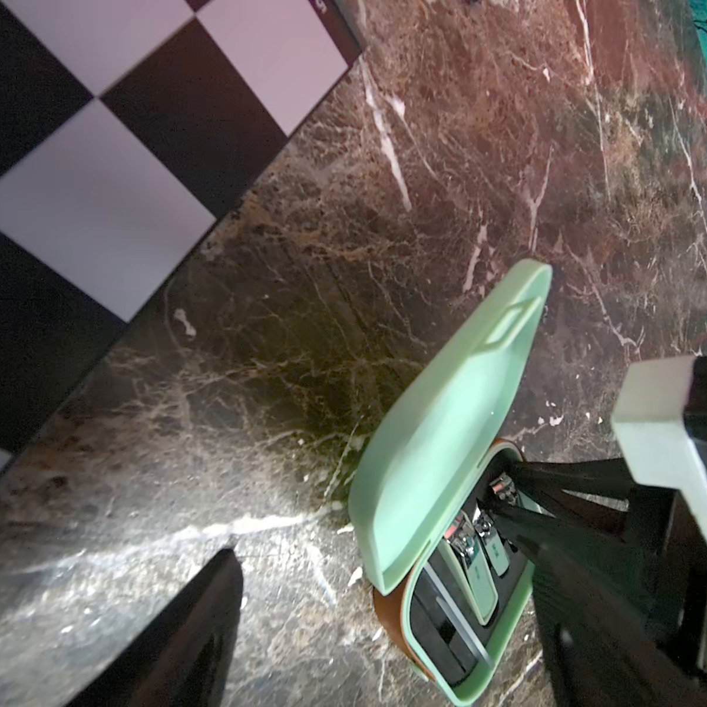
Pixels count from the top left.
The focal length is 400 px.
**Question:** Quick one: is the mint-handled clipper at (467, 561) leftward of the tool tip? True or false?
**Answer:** false

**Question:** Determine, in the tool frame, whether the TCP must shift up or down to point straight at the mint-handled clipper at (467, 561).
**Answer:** down

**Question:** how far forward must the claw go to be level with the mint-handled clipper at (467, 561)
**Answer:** 7.1 cm

